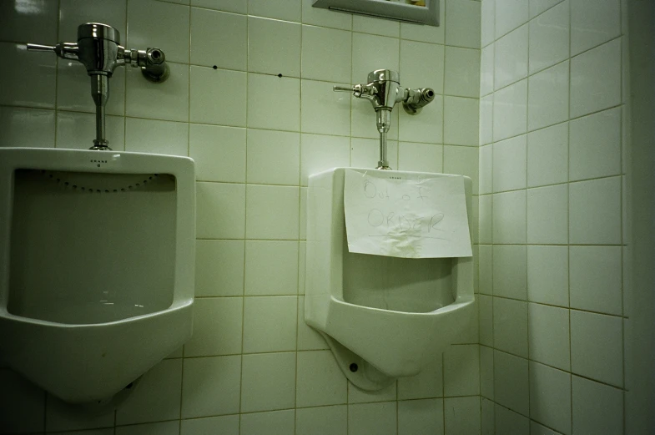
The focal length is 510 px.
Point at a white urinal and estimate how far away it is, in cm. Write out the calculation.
Position in the image: (380, 293)
Opposite edges: (309, 178), (430, 361)
Span in the image = √((430 − 309)² + (361 − 178)²) = 219 px
True span ≈ 46.7 cm
Distance = focal length × true span ÷ span in the image = 510 × 46.7 ÷ 219 = 108.8 cm
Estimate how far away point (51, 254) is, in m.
0.98
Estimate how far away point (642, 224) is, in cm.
93.3
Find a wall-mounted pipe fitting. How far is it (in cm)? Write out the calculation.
Position in the image: (105, 63)
Opposite edges: (27, 44), (162, 81)
Span in the image = √((162 − 27)² + (81 − 44)²) = 140 px
True span ≈ 27.8 cm
Distance = focal length × true span ÷ span in the image = 510 × 27.8 ÷ 140 = 101.3 cm
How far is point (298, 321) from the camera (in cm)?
118.8
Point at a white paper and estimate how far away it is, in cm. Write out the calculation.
Position in the image: (405, 216)
Opposite edges: (344, 206), (467, 225)
Span in the image = √((467 − 344)² + (225 − 206)²) = 124 px
True span ≈ 26.2 cm
Distance = focal length × true span ÷ span in the image = 510 × 26.2 ÷ 124 = 107.8 cm
